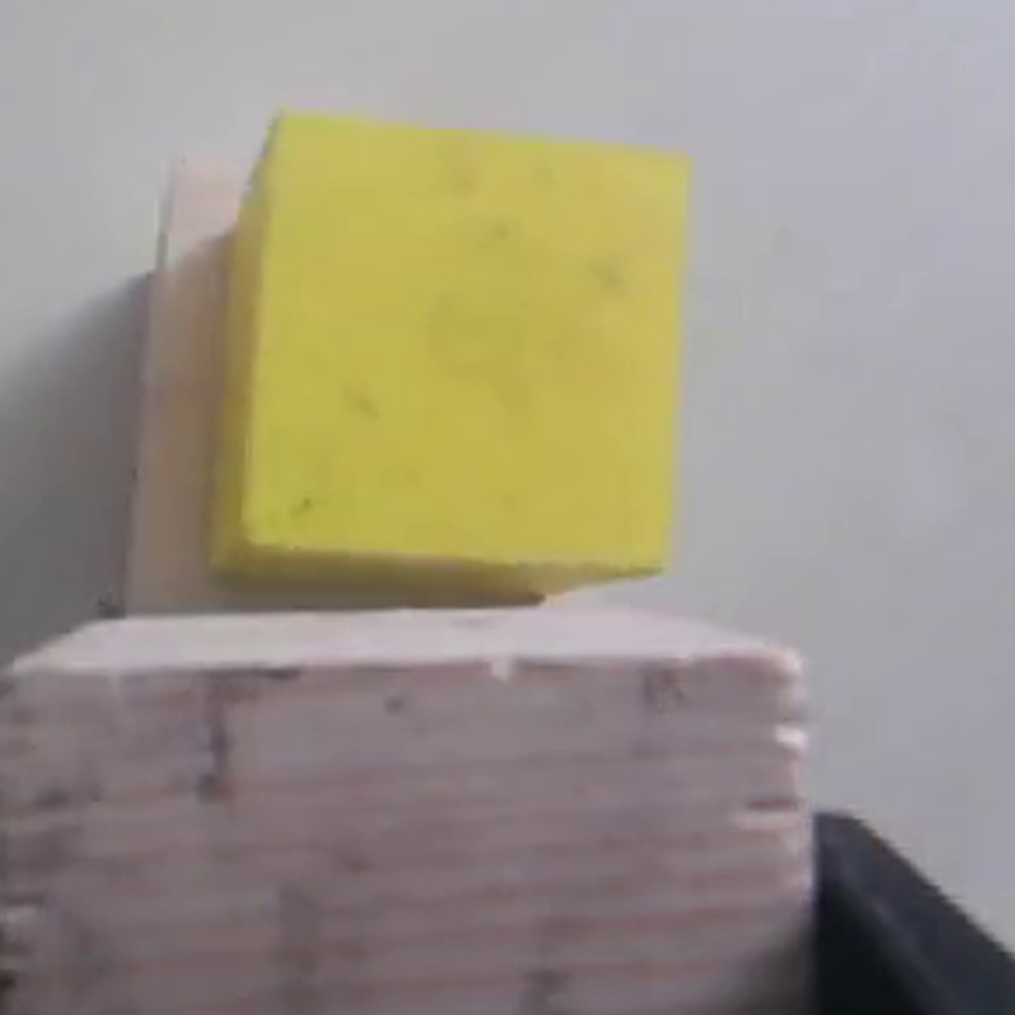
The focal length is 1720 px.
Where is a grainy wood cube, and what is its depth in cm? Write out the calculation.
Position in the image: (400, 918)
Endpoints: (2, 1004), (807, 996)
Size in pixels = sqrt((807 - 2)^2 + (1004 - 996)^2) = 805 px
Actual size ≈ 4.7 cm
Distance from the camera = focal length * actual size / size in pixels = 1720 * 4.7 / 805 = 10.0 cm
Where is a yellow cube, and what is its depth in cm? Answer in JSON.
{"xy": [449, 425], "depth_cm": 23.5}
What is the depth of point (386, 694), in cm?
10.1
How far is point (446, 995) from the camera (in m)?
0.089
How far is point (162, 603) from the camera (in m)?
0.284
